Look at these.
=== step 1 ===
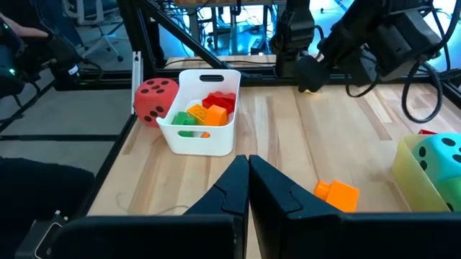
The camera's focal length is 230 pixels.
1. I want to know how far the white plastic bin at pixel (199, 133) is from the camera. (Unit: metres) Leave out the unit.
0.421
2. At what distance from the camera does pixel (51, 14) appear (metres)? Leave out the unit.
2.493
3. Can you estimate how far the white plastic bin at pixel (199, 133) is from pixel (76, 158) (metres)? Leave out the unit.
1.555
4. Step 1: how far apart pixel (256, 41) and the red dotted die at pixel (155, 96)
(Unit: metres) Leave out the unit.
2.279
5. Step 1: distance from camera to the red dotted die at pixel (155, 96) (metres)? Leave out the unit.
0.464
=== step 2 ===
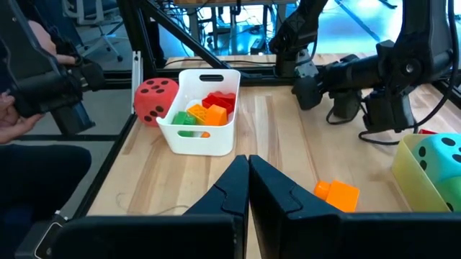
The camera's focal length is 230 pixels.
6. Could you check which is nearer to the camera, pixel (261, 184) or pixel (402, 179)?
pixel (261, 184)
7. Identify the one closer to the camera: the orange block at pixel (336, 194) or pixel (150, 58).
orange block at pixel (336, 194)
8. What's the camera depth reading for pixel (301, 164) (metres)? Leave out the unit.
0.419
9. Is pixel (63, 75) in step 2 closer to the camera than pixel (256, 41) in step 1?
yes
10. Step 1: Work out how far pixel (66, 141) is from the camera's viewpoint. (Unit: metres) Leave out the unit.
1.737
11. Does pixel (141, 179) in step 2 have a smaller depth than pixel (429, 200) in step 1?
no
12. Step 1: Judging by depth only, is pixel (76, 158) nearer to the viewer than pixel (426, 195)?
no
